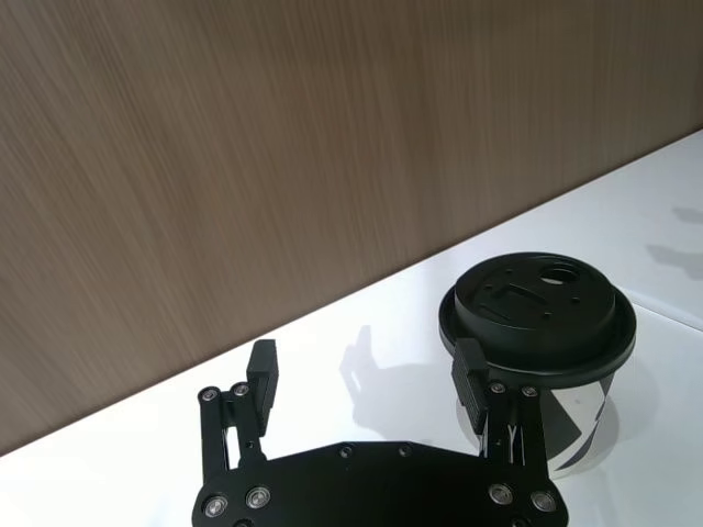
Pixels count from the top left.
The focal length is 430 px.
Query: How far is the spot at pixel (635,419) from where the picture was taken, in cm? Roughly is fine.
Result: 25
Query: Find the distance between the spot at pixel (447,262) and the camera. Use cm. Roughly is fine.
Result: 44
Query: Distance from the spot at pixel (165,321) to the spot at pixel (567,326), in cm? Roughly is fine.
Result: 30
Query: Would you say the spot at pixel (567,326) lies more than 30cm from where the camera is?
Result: No.
